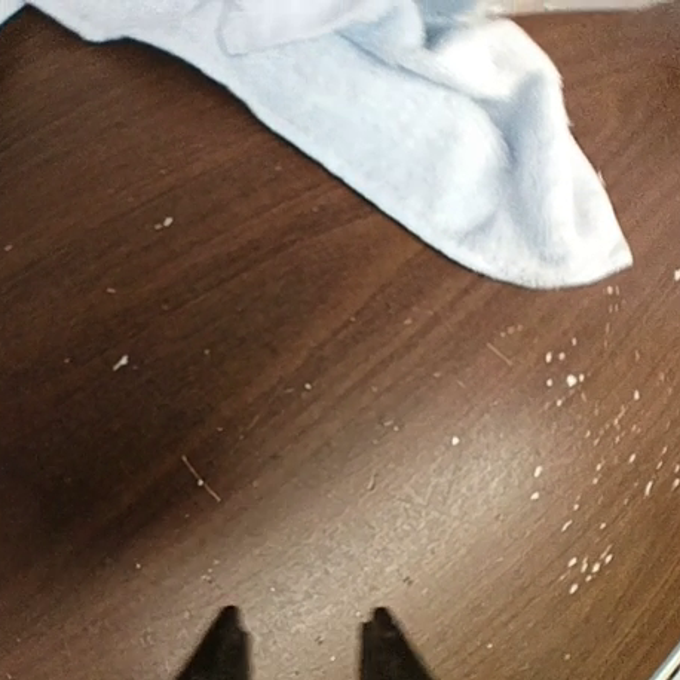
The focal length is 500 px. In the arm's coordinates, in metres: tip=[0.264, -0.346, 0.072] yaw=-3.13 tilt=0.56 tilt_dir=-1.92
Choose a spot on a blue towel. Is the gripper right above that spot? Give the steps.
Blue towel: at (426, 103)
Where the gripper would land: (262, 552)
Offset right in the picture ≈ 0.055 m
Offset up in the picture ≈ 0.157 m
Picture right, in the arm's axes = (cos(yaw), sin(yaw)) = (cos(-3.13), sin(-3.13)) = (-1.000, -0.012)
Picture up, in the arm's axes = (-sin(yaw), cos(yaw)) = (0.012, -1.000)
Move = offset right · picture right + offset up · picture up = 0.055 · (-1.000, -0.012) + 0.157 · (0.012, -1.000) = (-0.053, -0.158) m
Target = tip + move = (0.264, -0.346) + (-0.053, -0.158) = (0.211, -0.504) m
Length of the move = √((-0.053)² + (-0.158)²) = 0.167 m
Lined up (within 0.02 m)? 0.167 ≥ 0.02, so no
